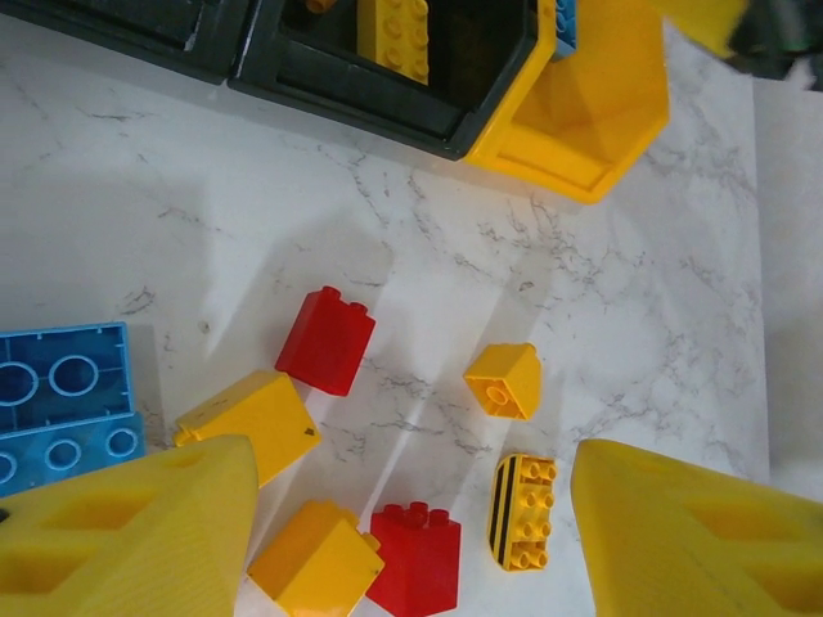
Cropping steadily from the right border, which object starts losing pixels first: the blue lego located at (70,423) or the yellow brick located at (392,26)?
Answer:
the yellow brick
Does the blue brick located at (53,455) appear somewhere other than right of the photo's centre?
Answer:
yes
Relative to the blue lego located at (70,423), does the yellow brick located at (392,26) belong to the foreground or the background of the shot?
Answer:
the background
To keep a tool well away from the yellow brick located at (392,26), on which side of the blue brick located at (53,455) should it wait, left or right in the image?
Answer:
left
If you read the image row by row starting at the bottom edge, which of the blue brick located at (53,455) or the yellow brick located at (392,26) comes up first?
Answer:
the blue brick
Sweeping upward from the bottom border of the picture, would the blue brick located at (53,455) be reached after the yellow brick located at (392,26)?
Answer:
no
